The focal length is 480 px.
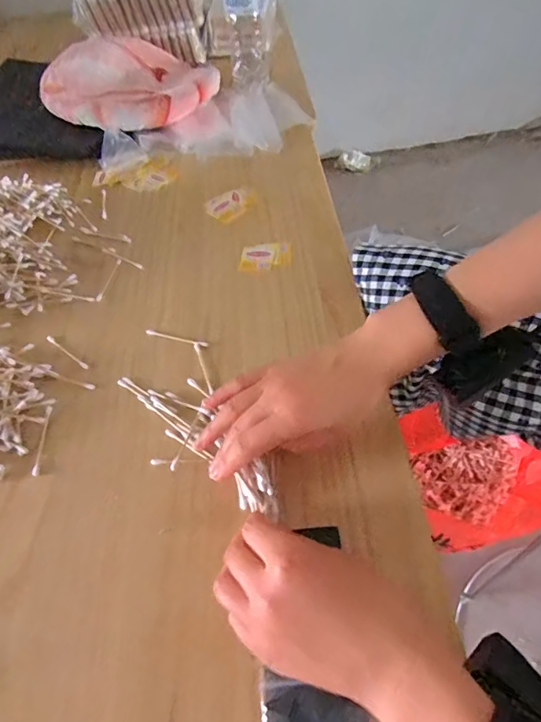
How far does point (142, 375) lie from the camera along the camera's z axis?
465 millimetres

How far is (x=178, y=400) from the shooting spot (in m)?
0.439

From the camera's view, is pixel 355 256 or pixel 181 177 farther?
pixel 181 177

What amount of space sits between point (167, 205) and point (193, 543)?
477mm

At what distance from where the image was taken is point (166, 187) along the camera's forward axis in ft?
2.276

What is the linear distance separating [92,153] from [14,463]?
549 mm

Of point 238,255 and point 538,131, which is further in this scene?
point 538,131

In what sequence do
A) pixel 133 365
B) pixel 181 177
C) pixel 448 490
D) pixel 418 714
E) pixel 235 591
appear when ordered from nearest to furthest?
pixel 418 714 → pixel 235 591 → pixel 133 365 → pixel 181 177 → pixel 448 490

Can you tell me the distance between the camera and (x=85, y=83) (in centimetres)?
82.2

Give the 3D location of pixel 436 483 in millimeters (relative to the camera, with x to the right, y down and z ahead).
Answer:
(279, 206, 802)

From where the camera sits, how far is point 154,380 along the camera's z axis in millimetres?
459

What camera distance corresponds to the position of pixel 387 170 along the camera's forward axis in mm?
1728

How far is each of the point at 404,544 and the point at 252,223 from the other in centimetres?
42.6

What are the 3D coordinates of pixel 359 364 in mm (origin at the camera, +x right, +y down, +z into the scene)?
(64, 3, 342)

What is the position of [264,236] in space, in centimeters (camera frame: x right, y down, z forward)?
(-0.7, -15.6, 59.7)

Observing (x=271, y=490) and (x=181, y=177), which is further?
(x=181, y=177)

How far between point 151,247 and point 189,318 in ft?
0.486

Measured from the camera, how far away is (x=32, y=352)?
492 millimetres

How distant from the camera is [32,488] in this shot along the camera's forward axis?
15.85 inches

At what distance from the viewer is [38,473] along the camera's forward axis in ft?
1.347

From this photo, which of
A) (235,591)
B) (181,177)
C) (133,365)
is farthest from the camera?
(181,177)

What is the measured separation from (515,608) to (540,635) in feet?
0.161

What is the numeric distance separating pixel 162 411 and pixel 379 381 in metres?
0.202
